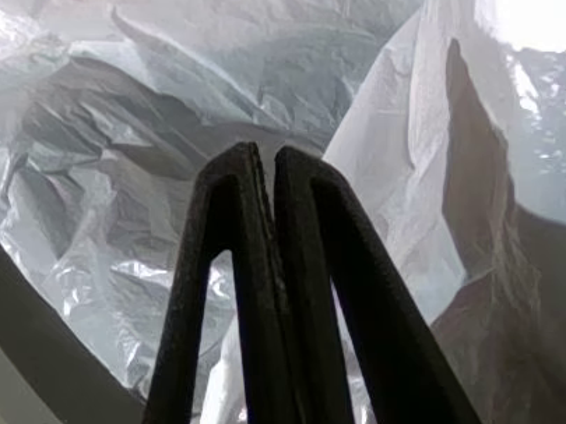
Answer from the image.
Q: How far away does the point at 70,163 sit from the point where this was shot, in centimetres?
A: Its depth is about 21.5 cm.
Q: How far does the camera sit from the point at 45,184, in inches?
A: The camera is 8.5 in from the point at 45,184.
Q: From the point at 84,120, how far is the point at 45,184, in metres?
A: Best guess: 0.018 m.
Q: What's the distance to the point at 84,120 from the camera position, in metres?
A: About 0.216 m.
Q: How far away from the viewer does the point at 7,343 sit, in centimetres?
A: 21.5 cm from the camera.
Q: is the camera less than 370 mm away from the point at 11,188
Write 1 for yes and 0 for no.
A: 1
